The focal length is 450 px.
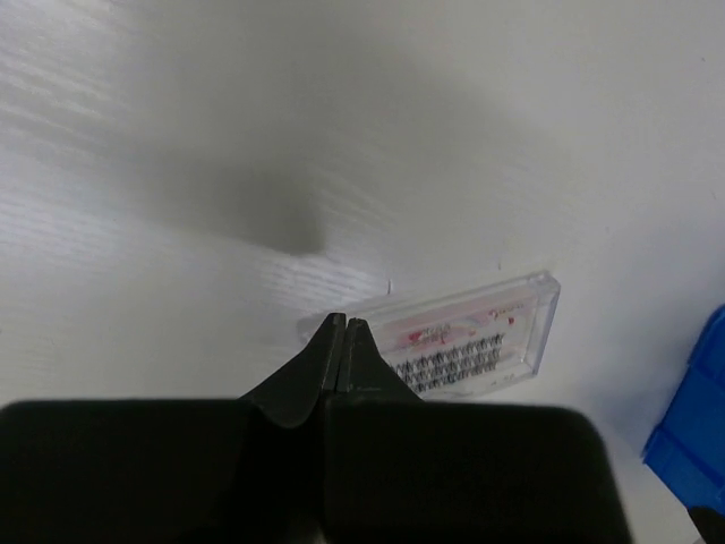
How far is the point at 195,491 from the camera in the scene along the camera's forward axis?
0.030 metres

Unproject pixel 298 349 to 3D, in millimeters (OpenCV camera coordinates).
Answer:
(-26, 30, 183)

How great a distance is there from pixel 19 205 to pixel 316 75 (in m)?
0.089

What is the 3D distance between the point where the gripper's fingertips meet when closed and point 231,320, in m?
0.044

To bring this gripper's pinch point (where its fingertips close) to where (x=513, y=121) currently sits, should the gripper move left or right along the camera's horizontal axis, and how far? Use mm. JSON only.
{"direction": "right", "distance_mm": 59}

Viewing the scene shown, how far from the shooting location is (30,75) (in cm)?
10.4

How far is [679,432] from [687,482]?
43 millimetres

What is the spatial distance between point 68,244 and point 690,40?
222 millimetres

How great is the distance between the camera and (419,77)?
5.35 inches

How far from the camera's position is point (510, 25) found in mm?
136

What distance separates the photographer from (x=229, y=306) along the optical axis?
0.160m

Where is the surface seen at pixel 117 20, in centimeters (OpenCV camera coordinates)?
(-5.8, -6.0, 10.4)

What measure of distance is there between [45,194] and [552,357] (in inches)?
9.58

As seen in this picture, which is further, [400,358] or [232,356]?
[400,358]

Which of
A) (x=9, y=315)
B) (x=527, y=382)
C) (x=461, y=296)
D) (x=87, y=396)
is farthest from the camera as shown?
(x=527, y=382)

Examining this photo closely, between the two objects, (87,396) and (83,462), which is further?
(87,396)

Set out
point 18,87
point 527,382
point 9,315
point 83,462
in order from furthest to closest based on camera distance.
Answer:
1. point 527,382
2. point 9,315
3. point 18,87
4. point 83,462

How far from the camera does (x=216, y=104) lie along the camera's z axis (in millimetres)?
122

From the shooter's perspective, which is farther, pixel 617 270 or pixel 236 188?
pixel 617 270

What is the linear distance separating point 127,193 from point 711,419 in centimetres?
38.4

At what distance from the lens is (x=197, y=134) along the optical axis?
12.4cm

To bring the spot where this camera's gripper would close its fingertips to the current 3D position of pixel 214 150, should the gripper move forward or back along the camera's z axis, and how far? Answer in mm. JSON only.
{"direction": "back", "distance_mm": 21}

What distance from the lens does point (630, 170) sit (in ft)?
0.617

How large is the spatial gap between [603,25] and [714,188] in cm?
12.1

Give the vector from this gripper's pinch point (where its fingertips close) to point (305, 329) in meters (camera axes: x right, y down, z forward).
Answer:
(-0.017, 0.005, 0.028)

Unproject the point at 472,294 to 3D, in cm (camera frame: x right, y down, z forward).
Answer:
(4.9, 0.8, 19.9)

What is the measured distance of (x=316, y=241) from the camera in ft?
0.514
